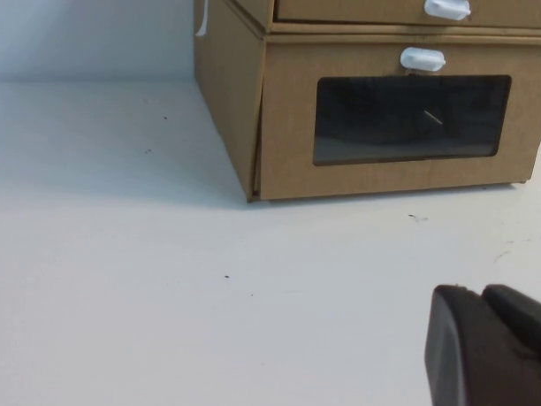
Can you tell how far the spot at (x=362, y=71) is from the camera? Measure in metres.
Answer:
approx. 0.421 metres
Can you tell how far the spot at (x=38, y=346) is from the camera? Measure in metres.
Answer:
approx. 0.305 metres
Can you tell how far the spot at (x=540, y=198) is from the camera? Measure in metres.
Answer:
approx. 0.510 metres
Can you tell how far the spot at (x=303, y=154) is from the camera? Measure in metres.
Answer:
approx. 0.445 metres
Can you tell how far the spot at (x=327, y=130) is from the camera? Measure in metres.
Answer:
approx. 0.440 metres
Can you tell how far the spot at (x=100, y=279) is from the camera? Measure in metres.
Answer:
approx. 0.359 metres
